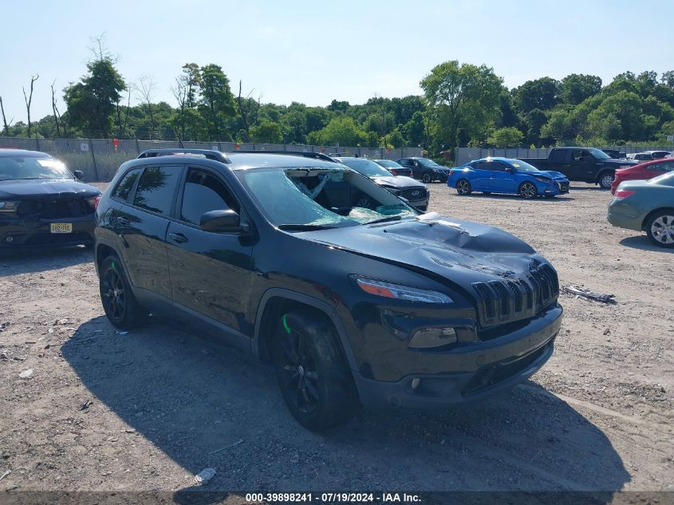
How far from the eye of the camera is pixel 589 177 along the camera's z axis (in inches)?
934

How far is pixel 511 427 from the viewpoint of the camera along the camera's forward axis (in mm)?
3574

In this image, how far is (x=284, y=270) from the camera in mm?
3469

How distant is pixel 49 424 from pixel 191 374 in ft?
3.62

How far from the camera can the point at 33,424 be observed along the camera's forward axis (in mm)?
3701

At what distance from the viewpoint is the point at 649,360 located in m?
4.66

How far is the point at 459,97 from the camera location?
66.1m

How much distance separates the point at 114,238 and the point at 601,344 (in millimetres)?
4822

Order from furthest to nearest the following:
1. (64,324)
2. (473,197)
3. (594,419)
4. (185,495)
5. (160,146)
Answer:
(160,146), (473,197), (64,324), (594,419), (185,495)

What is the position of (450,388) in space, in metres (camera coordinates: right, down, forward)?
(0.63, 0.75, 2.96)

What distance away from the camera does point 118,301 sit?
5.48m

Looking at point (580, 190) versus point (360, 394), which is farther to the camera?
point (580, 190)

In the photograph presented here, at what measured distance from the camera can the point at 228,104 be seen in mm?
47125

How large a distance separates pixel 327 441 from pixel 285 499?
0.60m

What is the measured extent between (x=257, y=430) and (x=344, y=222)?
161cm

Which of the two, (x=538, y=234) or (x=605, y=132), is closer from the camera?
(x=538, y=234)

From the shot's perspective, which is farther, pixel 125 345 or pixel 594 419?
pixel 125 345

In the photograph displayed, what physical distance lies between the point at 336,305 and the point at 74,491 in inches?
70.1

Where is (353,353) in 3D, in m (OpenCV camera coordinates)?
(0.10, 0.59, 3.11)

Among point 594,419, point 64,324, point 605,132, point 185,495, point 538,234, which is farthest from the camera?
point 605,132

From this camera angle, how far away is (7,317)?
19.8 feet

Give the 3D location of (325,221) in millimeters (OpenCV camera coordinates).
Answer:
(-89, -232, 3982)

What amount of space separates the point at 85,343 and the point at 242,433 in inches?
99.6
